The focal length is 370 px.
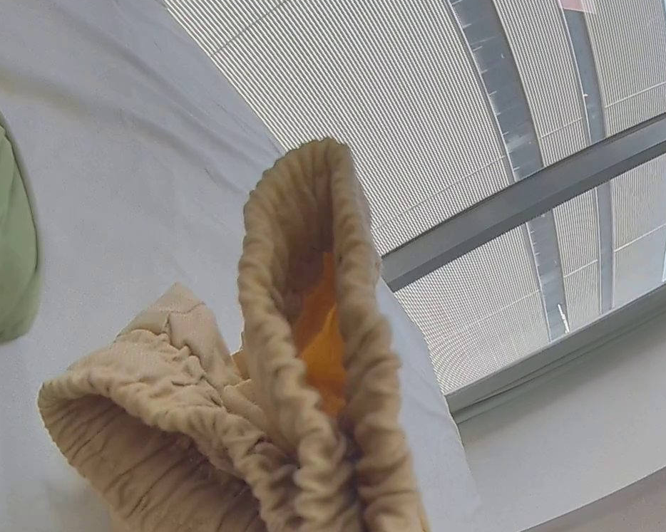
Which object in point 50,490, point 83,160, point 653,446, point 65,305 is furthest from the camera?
point 653,446

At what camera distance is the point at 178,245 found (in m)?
0.349

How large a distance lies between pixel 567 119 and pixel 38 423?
171.1 cm

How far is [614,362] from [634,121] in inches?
49.63

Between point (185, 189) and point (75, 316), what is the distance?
0.799 feet

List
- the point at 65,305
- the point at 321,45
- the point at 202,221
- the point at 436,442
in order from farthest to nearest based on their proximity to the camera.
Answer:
the point at 321,45 > the point at 436,442 > the point at 202,221 > the point at 65,305

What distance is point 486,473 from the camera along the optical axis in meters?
1.704

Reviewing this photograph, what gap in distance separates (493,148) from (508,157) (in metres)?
0.086

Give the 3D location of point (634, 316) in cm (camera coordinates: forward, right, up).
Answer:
(165.1, 164.3, -18.2)

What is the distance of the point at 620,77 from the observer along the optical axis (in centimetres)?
120.4

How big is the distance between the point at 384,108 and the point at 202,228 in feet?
3.184

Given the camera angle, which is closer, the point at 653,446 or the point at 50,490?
the point at 50,490

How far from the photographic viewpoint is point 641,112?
1.299m

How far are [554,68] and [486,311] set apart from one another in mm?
1109

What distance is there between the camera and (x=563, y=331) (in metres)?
1.895

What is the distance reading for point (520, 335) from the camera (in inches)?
73.88

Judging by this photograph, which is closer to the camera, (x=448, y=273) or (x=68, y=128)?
(x=68, y=128)

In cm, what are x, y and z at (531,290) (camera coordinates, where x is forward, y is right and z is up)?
(170.1, 98.1, -8.6)

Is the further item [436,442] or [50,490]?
[436,442]

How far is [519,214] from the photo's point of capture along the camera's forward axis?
137.6 centimetres

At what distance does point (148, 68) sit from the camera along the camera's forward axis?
50.5 cm

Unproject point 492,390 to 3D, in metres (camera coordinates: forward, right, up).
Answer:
(1.859, 0.893, -0.662)

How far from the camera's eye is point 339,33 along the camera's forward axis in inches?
40.25
